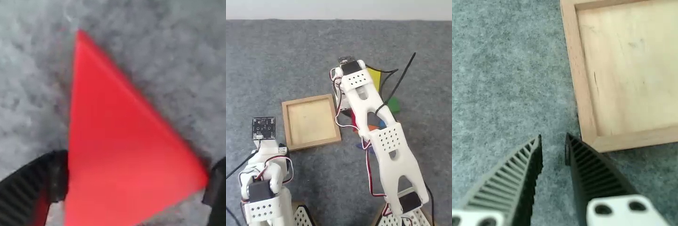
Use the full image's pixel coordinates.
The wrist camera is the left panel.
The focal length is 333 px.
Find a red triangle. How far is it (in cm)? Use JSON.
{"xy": [122, 149], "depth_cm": 10.9}
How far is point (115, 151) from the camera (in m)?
0.110
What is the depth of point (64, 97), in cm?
10.7
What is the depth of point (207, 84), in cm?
10.4
